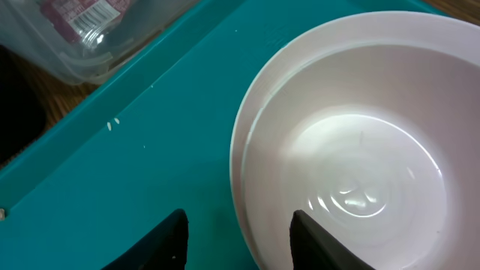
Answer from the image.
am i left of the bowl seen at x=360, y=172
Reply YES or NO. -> YES
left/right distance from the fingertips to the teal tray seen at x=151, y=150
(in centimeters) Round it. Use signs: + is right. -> -6
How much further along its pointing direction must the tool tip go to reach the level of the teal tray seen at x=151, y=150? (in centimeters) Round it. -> 7
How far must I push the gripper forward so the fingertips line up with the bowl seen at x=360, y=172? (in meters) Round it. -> 0.05
